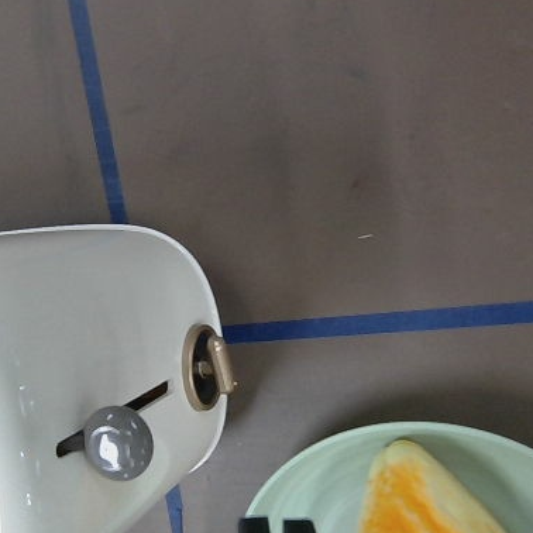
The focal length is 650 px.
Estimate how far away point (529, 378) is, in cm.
29.8
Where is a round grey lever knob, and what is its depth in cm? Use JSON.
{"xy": [117, 435], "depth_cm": 20.7}
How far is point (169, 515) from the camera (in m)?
0.39
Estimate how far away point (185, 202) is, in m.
0.33
